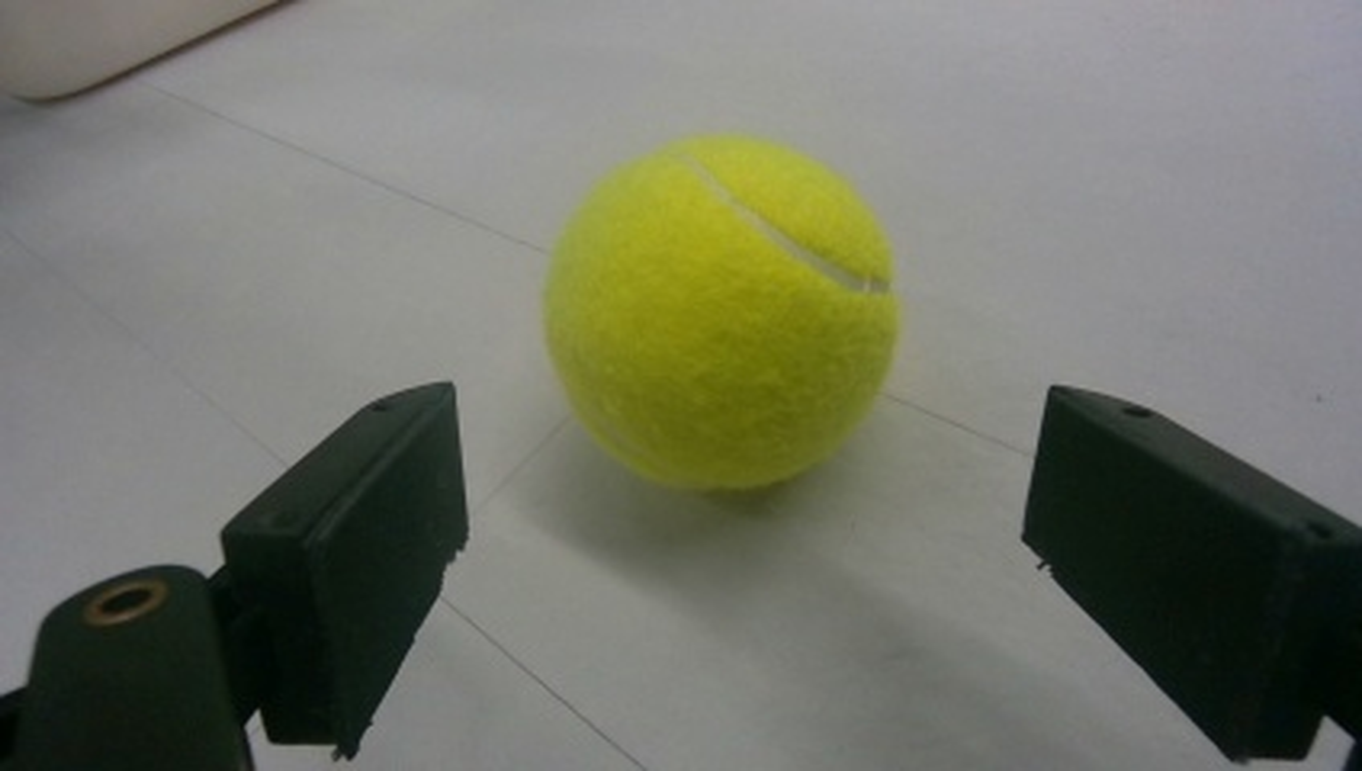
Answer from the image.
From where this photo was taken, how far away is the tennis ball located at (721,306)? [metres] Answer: approx. 0.11 metres
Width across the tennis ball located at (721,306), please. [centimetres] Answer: approx. 6 centimetres
